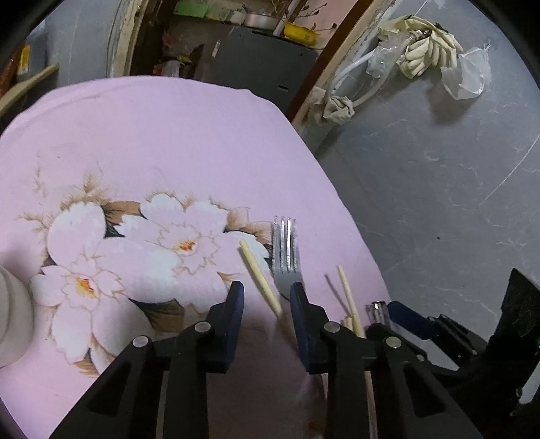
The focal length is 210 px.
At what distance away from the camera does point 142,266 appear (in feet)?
0.34

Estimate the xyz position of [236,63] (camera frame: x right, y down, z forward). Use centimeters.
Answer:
(-14.2, -80.7, 72.2)

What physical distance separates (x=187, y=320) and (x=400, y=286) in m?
0.66

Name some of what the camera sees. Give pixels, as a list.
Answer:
- white cup (14, 317)

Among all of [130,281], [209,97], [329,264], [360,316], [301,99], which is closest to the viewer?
[130,281]

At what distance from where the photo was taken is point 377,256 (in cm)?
62.7

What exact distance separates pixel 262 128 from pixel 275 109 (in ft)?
0.36

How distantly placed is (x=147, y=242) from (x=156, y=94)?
0.741ft

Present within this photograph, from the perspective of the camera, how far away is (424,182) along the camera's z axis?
46.3 cm

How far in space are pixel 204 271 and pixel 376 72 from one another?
2.352 ft

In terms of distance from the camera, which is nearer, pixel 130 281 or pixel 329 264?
pixel 130 281

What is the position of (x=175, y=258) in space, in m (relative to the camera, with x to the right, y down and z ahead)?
(-0.056, 0.015, 0.118)

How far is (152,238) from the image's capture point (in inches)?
4.59

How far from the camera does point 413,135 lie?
465mm

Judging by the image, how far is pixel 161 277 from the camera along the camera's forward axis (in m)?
0.11

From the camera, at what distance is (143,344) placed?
0.201 feet

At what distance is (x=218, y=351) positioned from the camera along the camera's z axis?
0.07 m

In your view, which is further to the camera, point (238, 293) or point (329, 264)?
point (329, 264)
